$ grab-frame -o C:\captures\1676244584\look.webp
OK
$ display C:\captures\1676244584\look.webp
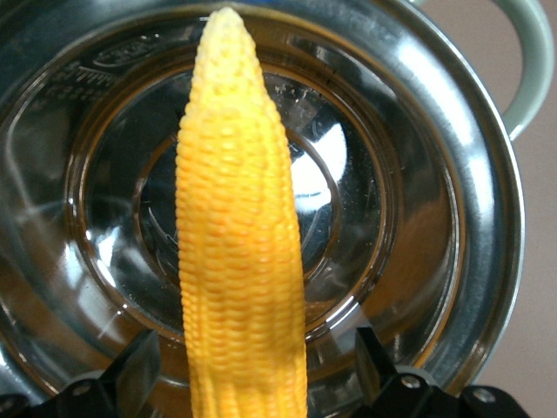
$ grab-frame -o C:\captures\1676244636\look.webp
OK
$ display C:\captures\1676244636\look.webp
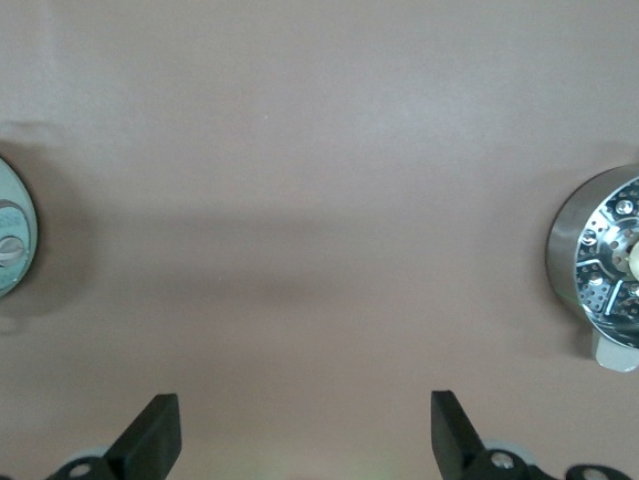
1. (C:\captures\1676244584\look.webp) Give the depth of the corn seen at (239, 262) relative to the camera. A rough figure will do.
130 mm.
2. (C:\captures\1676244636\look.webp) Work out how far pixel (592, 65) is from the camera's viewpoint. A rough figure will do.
537 mm.
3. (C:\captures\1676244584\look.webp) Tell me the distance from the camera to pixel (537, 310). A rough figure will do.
308 mm.
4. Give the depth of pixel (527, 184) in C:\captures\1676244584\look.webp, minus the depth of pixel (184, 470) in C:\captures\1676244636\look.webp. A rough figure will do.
-438 mm.
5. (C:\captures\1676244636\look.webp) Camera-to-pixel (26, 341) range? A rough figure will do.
682 mm.
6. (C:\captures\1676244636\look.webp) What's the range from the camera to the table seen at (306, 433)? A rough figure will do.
676 mm.
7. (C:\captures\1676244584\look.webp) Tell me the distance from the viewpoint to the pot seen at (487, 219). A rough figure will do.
130 mm.
